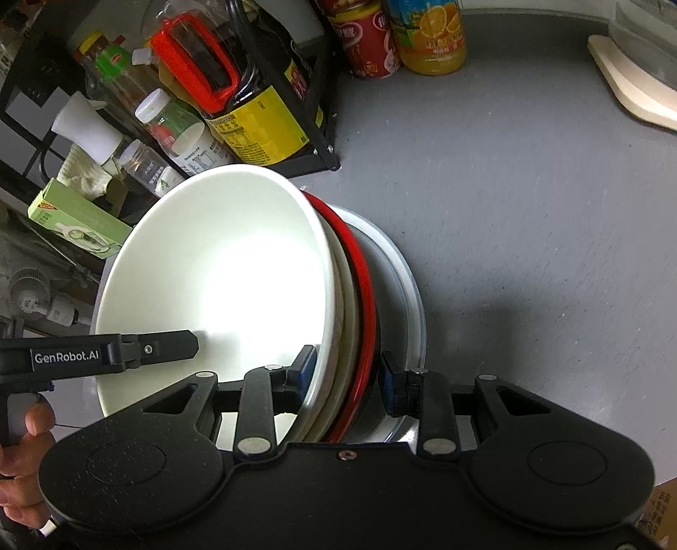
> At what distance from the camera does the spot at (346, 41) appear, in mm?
Maybe 280 mm.
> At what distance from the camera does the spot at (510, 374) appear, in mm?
Maybe 192 mm.
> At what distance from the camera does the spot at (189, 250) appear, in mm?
Maybe 157 mm.
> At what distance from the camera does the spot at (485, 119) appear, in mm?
Maybe 260 mm.
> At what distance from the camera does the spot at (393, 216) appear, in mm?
Maybe 259 mm.
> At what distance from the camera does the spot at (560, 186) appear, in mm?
Maybe 217 mm.
